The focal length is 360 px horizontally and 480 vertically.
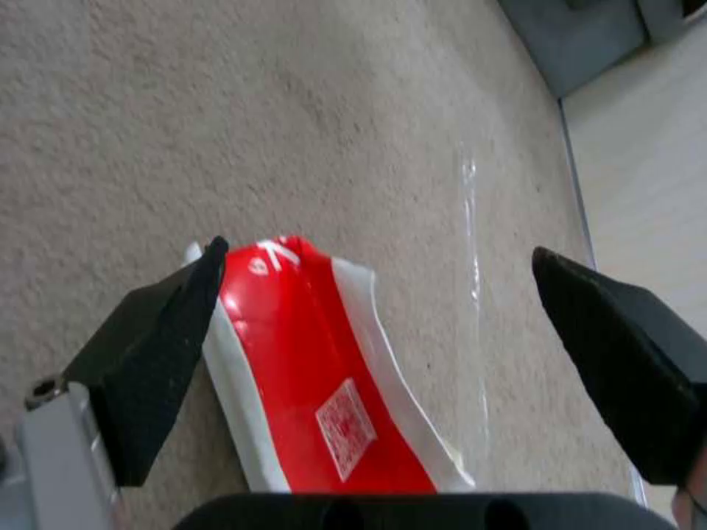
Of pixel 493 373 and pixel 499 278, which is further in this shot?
pixel 499 278

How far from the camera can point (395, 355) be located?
0.262 metres

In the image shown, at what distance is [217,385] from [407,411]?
0.085 meters

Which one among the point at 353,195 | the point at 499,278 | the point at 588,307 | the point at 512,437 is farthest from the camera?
the point at 499,278

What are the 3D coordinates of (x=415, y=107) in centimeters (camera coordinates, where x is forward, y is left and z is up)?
(37.3, -6.1, 12.2)

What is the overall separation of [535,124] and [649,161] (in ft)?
0.632

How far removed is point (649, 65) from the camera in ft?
2.220

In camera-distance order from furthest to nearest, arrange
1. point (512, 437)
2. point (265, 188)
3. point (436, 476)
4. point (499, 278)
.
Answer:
point (499, 278) → point (512, 437) → point (265, 188) → point (436, 476)

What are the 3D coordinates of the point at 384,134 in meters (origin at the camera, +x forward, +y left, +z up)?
(0.321, -0.025, 0.087)

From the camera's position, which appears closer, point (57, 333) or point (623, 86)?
point (57, 333)

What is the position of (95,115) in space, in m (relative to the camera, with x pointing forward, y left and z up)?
(0.163, 0.118, 0.051)

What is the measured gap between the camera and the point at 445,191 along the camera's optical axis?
0.373 meters

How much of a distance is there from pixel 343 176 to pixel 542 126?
0.593 metres

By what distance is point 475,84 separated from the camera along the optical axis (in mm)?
510

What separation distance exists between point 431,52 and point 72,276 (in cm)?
40.3

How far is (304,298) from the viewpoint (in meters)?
0.196

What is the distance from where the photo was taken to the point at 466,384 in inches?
12.44

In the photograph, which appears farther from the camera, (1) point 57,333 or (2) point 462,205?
(2) point 462,205

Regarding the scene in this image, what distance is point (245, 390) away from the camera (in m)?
0.154

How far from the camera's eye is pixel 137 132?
0.173 metres

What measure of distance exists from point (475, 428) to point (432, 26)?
362 mm

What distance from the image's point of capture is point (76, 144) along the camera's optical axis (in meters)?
0.155

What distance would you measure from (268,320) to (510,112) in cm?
54.7
